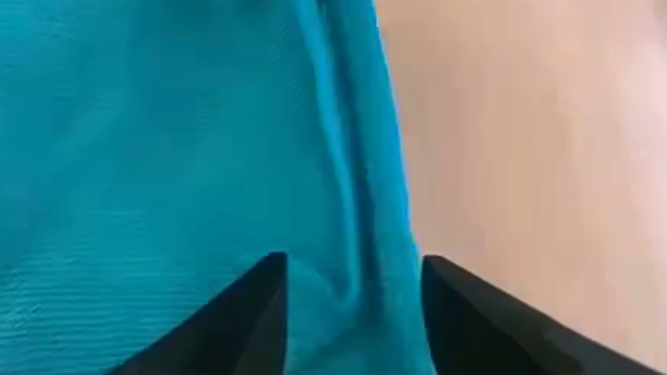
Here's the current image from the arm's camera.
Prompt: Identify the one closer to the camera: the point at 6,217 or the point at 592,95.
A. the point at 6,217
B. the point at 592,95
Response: A

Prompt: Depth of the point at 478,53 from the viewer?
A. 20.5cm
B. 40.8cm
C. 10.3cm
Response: A

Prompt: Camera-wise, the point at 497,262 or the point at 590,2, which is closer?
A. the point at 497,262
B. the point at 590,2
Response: A

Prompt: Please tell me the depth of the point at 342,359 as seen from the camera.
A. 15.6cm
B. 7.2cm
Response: A

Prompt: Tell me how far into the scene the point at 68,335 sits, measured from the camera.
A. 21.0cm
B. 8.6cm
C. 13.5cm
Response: C

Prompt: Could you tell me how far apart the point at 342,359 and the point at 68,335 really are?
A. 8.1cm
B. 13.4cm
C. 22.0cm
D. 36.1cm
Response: A

